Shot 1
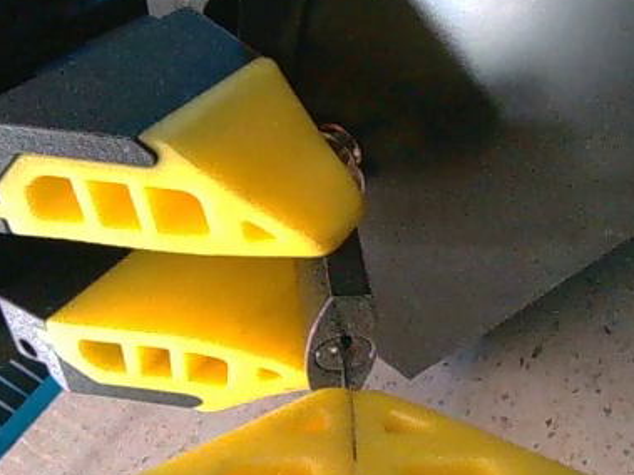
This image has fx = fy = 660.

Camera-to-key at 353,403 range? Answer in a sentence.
The distance from the camera to the key at 353,403 is 9 cm.

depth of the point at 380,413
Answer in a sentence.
In this image, the depth of the point at 380,413 is roughly 8 cm.

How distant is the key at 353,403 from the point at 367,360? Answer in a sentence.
A string stretched from the point at 367,360 to the key at 353,403 would measure 4 cm.

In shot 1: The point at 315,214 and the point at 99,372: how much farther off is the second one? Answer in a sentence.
Behind the point at 315,214, at a greater camera distance, sits the point at 99,372, by 3 cm.

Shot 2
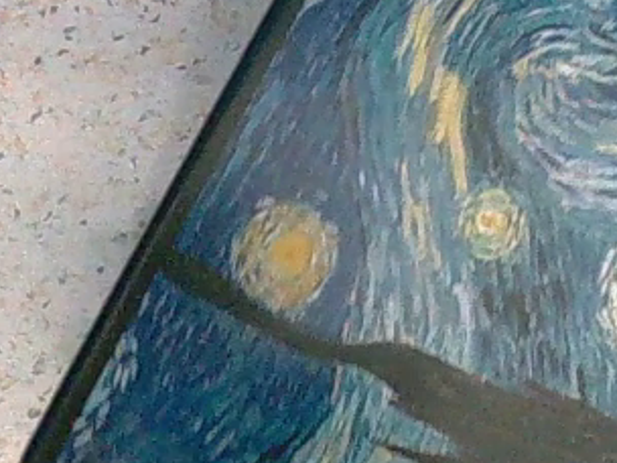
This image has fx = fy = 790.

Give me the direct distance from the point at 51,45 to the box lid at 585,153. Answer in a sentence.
Between the point at 51,45 and the box lid at 585,153, the distance is 14 cm.

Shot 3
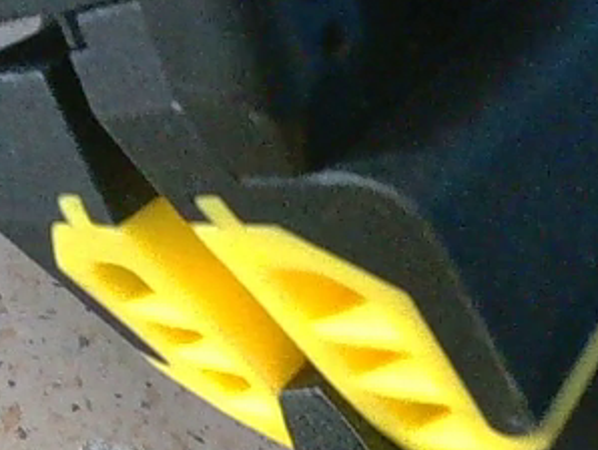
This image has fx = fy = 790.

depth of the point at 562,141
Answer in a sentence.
The point at 562,141 lies at roughly 7 cm from the camera.

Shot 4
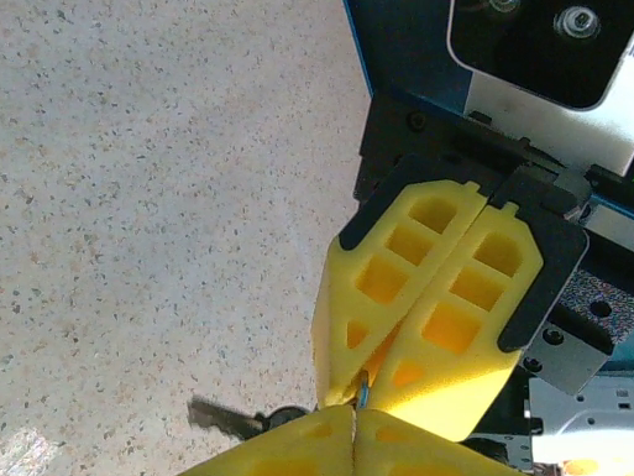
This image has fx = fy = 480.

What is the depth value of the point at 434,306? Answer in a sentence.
The camera is separated from the point at 434,306 by 11 cm.

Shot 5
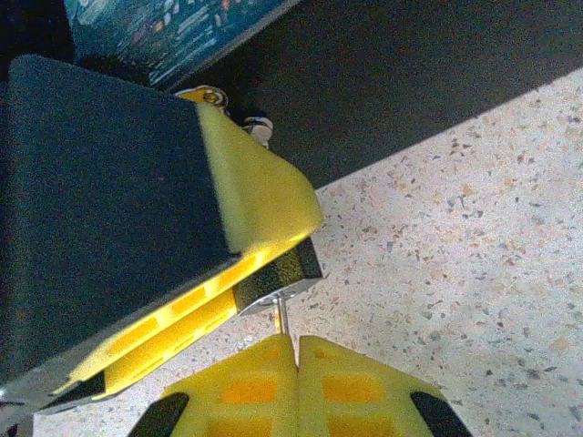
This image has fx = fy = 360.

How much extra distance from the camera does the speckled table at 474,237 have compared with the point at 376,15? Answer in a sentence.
From the viewpoint, the speckled table at 474,237 is farther than the point at 376,15 by approximately 4 cm.

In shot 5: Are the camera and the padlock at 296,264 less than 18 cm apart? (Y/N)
Y.

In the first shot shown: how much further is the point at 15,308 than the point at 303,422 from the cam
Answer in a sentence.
Measured from the camera, the point at 15,308 sits behind the point at 303,422 by 6 cm.

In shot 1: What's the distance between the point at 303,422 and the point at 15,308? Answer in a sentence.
A straight line from the point at 303,422 to the point at 15,308 would be 9 cm long.

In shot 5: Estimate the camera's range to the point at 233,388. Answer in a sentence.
The range from the camera to the point at 233,388 is 7 cm.

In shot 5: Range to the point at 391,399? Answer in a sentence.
Relative to the camera, the point at 391,399 sits at a depth of 6 cm.

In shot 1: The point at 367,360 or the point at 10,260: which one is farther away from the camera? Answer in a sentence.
Looking at the point at 367,360 and the point at 10,260, the one further back is the point at 10,260.

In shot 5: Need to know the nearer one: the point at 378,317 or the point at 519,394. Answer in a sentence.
In the depth comparison of the point at 378,317 and the point at 519,394, the closer one is the point at 519,394.

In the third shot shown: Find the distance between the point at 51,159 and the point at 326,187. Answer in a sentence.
Taking depth into account, the point at 51,159 and the point at 326,187 are 3 cm apart.

